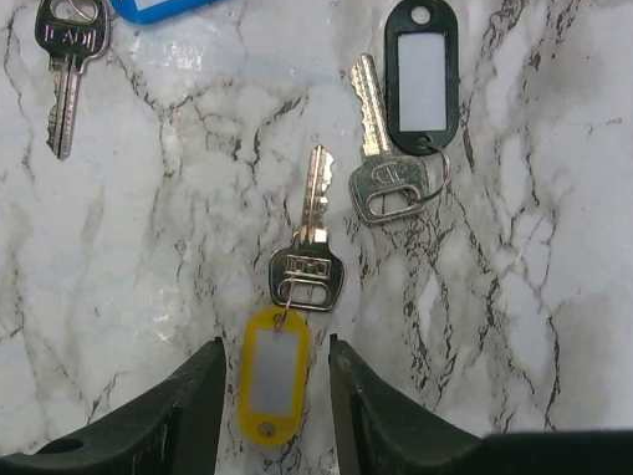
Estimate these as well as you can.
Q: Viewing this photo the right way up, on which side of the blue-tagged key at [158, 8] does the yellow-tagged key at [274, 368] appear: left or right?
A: right
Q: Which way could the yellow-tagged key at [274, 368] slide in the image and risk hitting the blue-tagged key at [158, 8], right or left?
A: left
